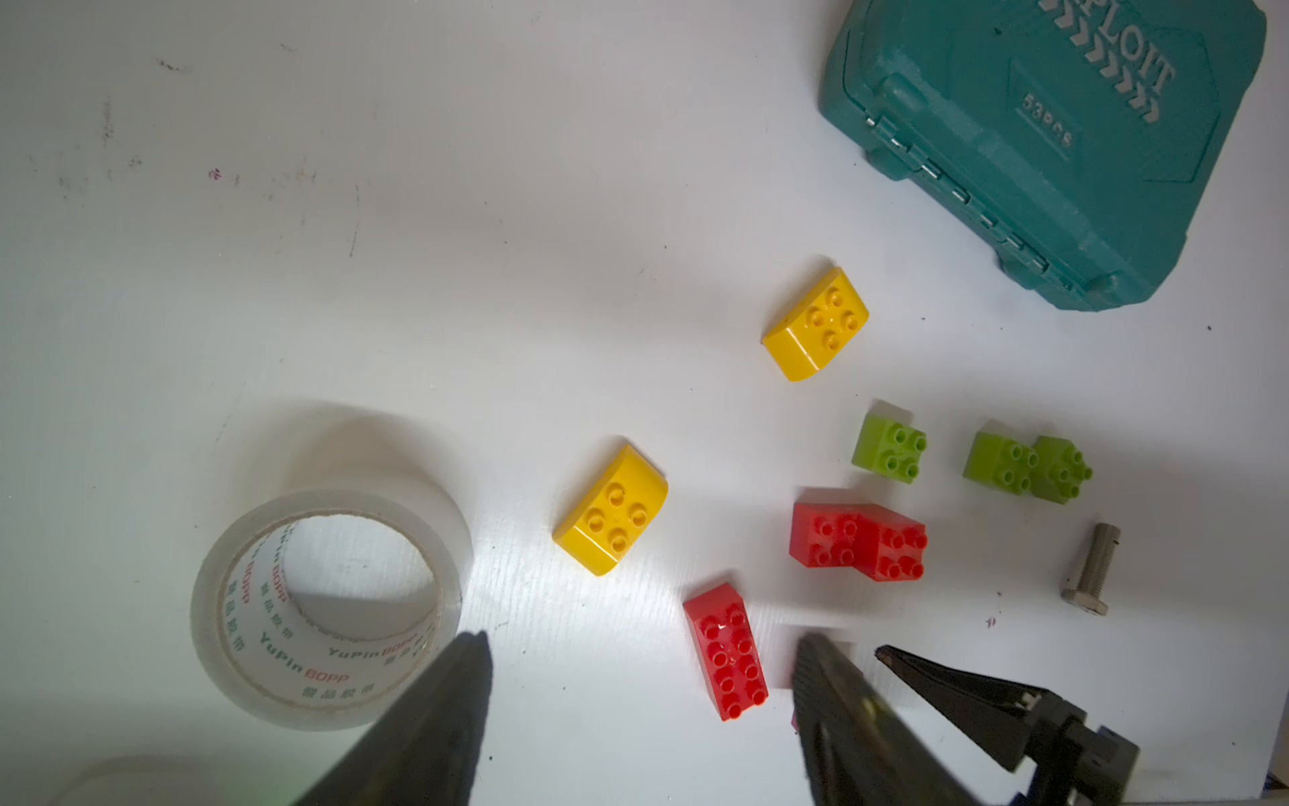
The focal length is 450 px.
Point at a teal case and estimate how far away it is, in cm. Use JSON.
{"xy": [1054, 113], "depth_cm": 23.9}
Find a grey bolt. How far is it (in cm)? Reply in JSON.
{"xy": [1085, 594], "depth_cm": 33.5}
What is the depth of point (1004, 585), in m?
0.332
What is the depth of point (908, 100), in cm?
22.4
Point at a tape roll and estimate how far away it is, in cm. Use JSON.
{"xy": [311, 678], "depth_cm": 19.0}
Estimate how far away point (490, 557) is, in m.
0.237
